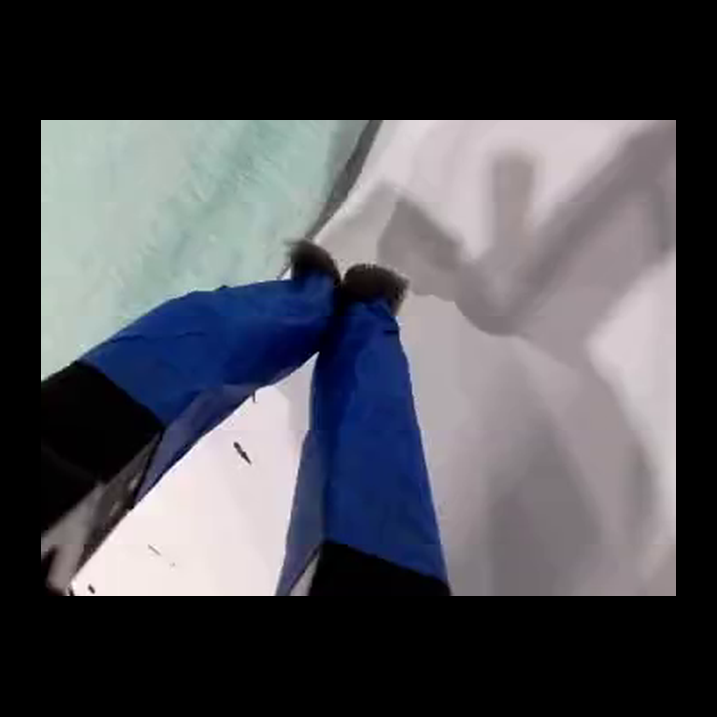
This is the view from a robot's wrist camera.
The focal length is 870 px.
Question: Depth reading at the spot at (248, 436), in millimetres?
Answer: 209

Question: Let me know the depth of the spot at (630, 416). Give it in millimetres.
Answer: 159

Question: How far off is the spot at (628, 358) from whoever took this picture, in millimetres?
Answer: 157

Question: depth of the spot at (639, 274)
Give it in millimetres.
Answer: 153

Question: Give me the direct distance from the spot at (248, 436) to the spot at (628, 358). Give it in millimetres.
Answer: 92

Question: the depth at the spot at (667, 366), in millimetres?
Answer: 154

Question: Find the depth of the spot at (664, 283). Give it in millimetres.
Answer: 151

